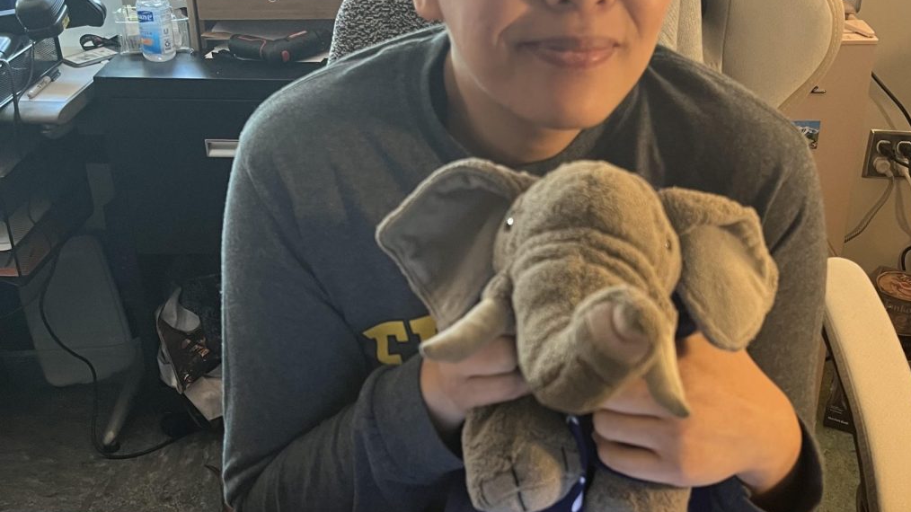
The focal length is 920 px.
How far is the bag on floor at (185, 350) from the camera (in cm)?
168.2
